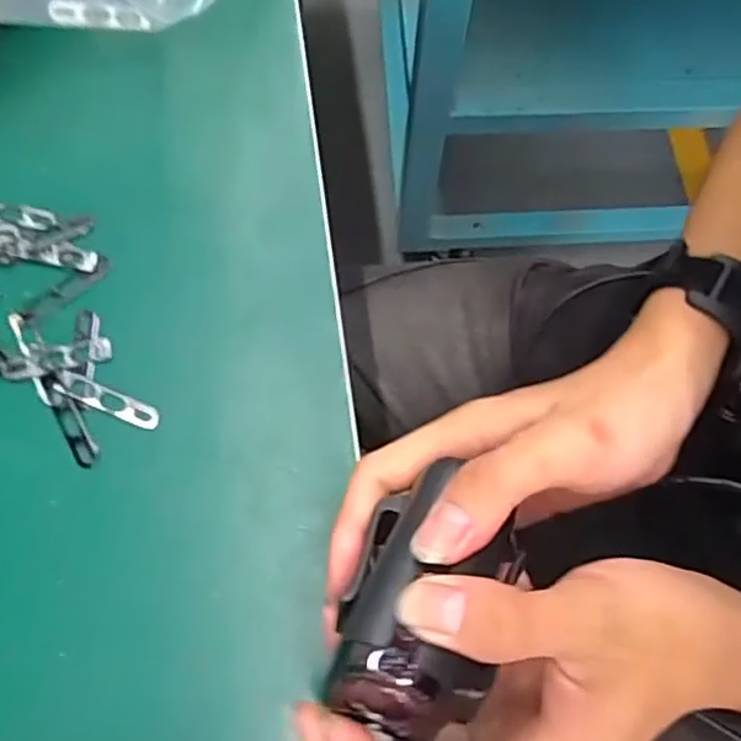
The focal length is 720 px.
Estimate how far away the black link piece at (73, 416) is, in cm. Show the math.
Edges: (46, 374), (92, 467)
Physical size ≈ 4.3 cm
Size in pixels = √((92 - 46)² + (467 - 374)²) = 104 px
Depth = focal length · physical size / size in pixels = 720 · 4.3 / 104 = 29.8 cm
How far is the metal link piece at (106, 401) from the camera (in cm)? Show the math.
Edges: (54, 383), (160, 419)
Physical size ≈ 4.7 cm
Size in pixels = √((160 - 54)² + (419 - 383)²) = 112 px
Depth = focal length · physical size / size in pixels = 720 · 4.7 / 112 = 30.2 cm
